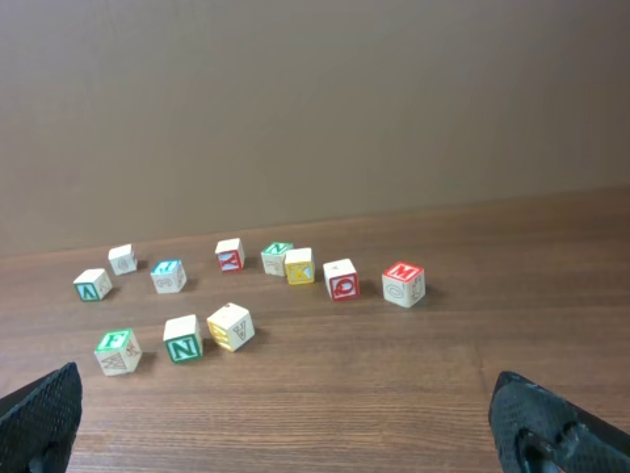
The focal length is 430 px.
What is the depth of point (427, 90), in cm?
54.0
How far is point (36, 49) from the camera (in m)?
0.579
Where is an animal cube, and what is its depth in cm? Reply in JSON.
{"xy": [230, 322], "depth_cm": 39.7}
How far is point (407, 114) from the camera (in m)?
0.557
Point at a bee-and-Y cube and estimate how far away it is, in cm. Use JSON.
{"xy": [120, 350], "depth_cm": 39.2}
